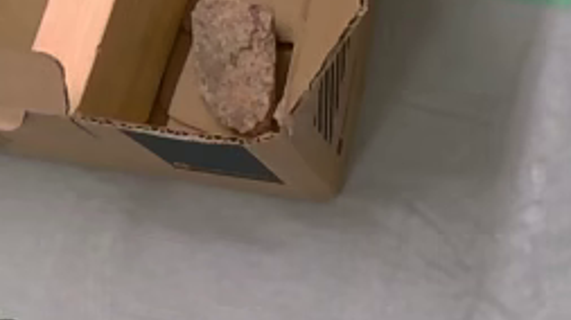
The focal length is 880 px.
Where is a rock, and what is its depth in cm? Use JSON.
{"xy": [235, 34], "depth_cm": 40.3}
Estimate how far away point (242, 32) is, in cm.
40.2
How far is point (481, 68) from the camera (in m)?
0.403
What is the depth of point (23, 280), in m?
0.442
